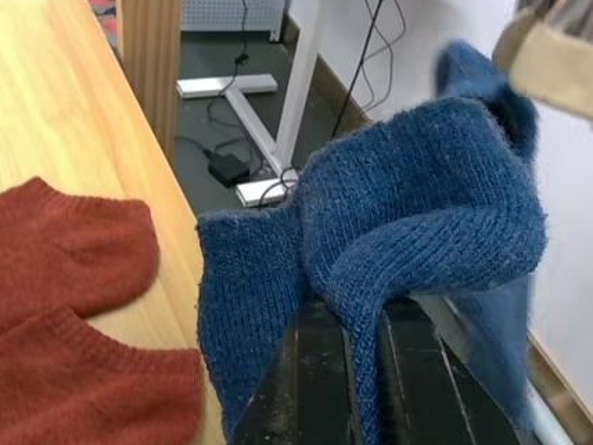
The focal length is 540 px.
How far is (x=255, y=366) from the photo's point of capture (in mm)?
106

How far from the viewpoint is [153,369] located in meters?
0.23

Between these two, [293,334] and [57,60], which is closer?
[293,334]

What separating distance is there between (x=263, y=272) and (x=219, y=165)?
48.13 inches

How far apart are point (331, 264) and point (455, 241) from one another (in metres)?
0.02

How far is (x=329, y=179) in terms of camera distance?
106 millimetres

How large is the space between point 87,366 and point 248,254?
156 millimetres

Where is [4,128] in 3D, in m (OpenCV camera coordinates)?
(-0.190, -0.061, 0.356)

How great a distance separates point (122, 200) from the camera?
0.30 meters

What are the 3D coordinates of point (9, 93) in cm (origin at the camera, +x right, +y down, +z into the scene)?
(-20.2, -9.1, 38.5)

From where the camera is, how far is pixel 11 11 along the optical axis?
0.47 meters

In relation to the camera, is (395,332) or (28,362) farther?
(28,362)

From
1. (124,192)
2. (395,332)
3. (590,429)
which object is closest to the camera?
(395,332)

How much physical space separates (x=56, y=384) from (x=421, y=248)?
190mm

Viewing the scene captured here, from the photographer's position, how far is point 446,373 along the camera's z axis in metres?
0.07

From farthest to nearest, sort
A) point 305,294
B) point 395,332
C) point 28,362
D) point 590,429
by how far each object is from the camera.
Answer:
point 590,429 > point 28,362 > point 305,294 > point 395,332

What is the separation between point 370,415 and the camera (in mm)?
70

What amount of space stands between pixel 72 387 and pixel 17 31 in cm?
34.5

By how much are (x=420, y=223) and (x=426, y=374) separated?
33 mm

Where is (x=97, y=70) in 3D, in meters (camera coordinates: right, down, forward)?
(-0.154, -0.118, 0.425)

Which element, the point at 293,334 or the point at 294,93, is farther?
the point at 294,93

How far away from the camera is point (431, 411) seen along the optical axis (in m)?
0.06

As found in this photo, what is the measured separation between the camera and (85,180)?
33.3 centimetres
